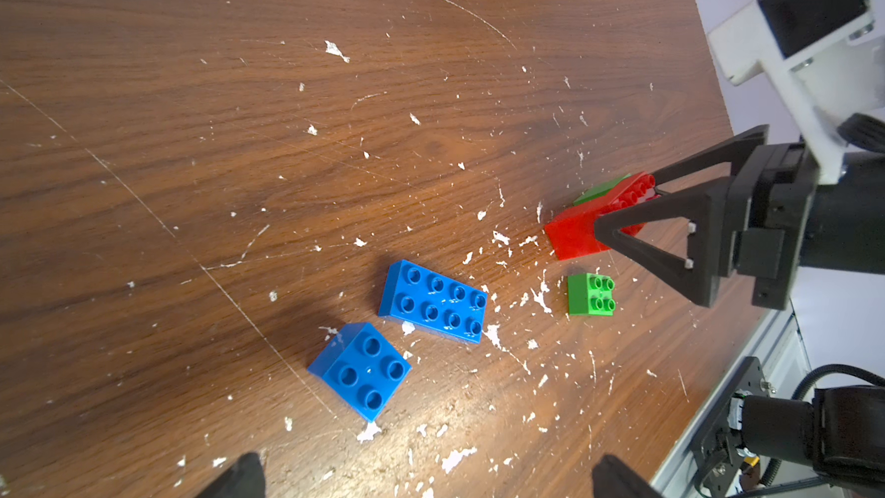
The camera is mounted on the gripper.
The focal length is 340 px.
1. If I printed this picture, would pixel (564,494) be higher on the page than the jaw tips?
No.
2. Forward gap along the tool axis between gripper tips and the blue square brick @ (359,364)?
Something like 5.4 centimeters.
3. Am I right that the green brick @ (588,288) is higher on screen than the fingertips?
Yes.
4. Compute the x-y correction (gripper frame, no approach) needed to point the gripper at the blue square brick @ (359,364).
The sideways and vertical offset from the gripper's axis to the blue square brick @ (359,364) is 2.9 centimeters left and 2.2 centimeters down.
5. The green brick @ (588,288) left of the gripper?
no
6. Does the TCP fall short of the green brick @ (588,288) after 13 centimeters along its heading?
yes
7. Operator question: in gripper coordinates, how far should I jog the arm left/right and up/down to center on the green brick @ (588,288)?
To line the gripper up with the green brick @ (588,288) in its own frame, it should move 13.4 centimeters right and 5.6 centimeters down.
